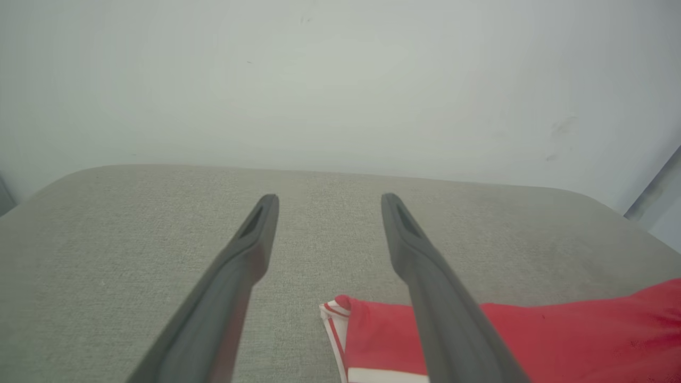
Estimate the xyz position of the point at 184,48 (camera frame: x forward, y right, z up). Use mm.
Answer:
(510, -307, 262)

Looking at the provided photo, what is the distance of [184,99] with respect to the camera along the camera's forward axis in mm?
557

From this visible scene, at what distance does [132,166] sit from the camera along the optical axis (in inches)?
17.79

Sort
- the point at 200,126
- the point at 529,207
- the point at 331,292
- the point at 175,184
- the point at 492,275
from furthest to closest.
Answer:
the point at 200,126 > the point at 529,207 > the point at 175,184 > the point at 492,275 > the point at 331,292

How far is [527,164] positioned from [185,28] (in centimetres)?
92.0

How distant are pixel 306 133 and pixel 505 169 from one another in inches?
22.97

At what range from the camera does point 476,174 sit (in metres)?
0.75

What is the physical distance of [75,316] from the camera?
0.690 ft

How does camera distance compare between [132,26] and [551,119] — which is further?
[551,119]

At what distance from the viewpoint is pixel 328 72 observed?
1.859 feet

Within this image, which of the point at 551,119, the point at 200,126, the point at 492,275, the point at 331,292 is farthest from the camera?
the point at 551,119

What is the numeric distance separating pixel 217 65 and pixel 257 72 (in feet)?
0.26

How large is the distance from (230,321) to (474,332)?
0.06 m

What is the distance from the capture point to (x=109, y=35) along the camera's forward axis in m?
0.48

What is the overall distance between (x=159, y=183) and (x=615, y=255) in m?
0.71

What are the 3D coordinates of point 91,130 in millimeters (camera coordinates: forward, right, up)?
(564, -554, 112)

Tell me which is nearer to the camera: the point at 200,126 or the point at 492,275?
the point at 492,275

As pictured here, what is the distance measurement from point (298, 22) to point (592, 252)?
64.2cm

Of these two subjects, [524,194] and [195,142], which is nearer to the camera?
[524,194]

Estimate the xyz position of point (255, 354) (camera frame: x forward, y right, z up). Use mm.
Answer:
(206, -68, -139)

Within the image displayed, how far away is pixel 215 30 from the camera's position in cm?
50.2

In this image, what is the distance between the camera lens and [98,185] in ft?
1.26

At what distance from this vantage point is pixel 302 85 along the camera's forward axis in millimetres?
573
